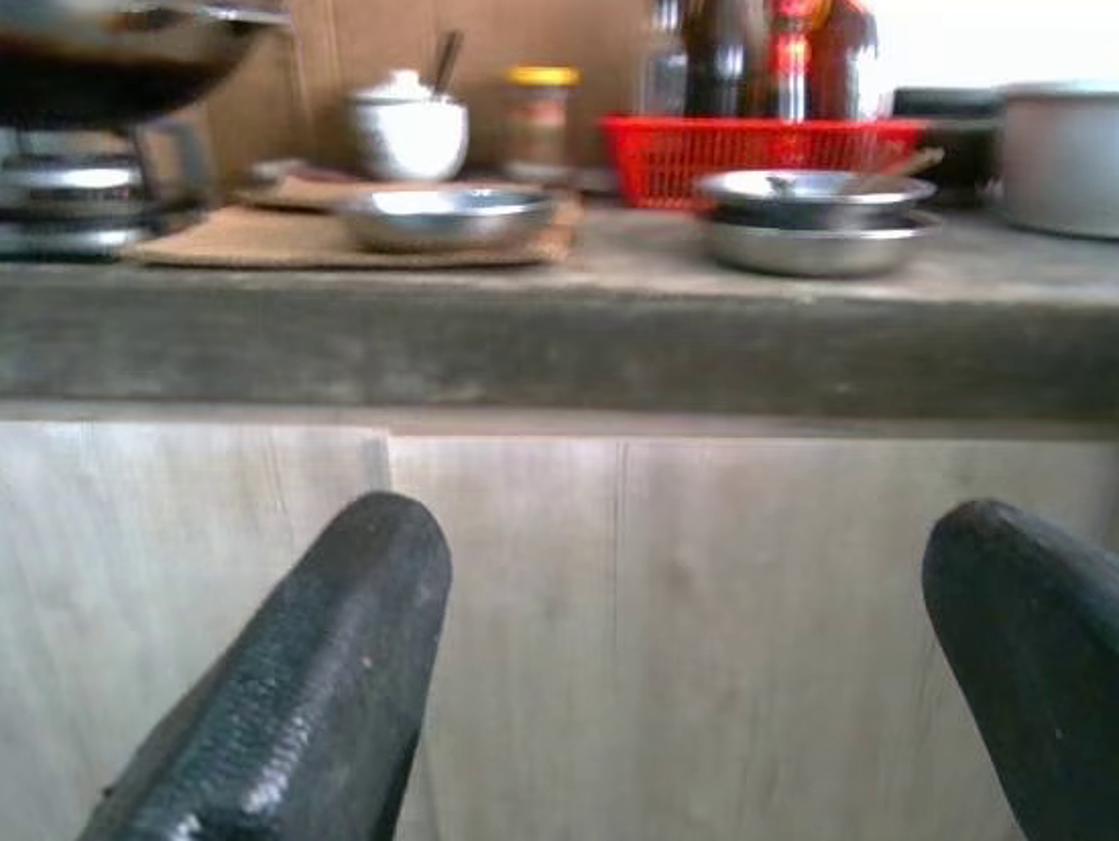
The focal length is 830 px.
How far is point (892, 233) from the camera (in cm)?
51.7
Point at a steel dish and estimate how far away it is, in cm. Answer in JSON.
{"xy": [763, 198], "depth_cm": 53.1}
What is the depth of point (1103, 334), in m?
0.499
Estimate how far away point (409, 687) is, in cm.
8.1
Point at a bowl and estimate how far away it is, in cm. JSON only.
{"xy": [487, 214], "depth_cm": 51.5}
